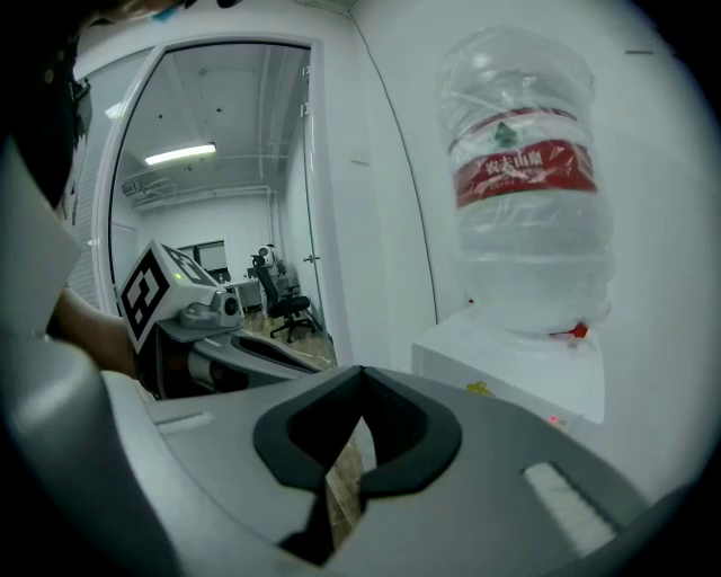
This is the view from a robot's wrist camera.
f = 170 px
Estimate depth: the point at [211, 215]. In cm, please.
Around 298.1 cm.
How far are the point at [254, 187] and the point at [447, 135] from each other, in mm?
4359 mm or so.
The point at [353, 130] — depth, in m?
It's 0.618 m away.
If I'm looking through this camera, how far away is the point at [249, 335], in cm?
14.4 cm from the camera.
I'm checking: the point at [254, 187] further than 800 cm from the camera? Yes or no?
No.
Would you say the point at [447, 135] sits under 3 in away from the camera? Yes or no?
No.
